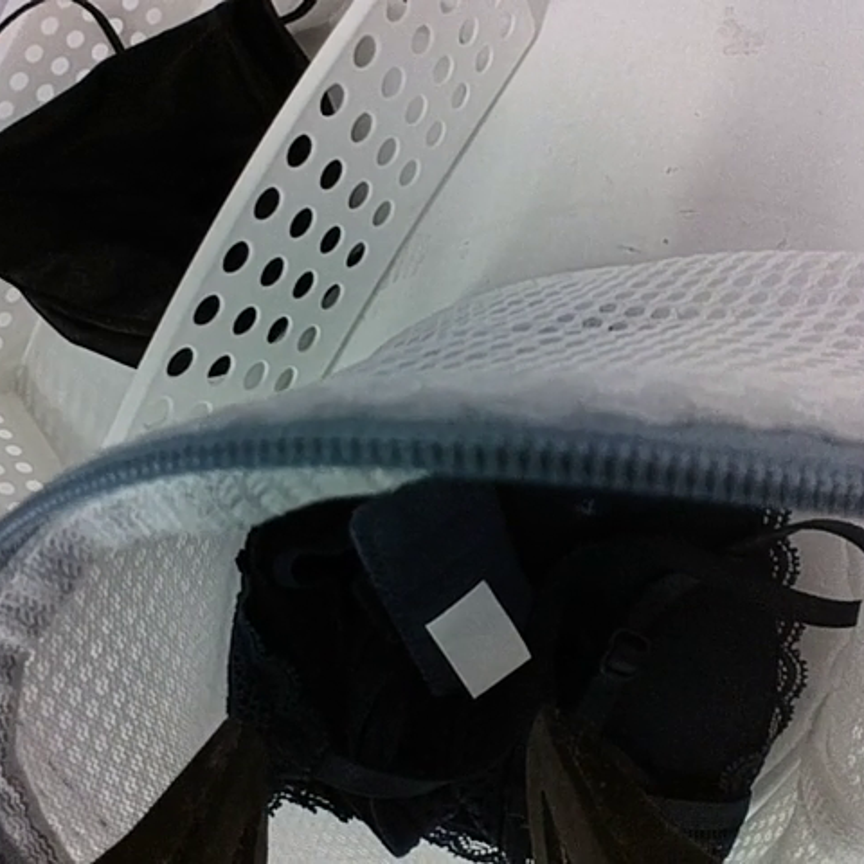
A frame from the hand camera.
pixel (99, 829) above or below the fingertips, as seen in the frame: below
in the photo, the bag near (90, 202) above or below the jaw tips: above
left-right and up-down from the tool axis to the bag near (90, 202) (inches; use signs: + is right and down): -4.3, -3.0
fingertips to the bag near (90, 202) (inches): 7.8
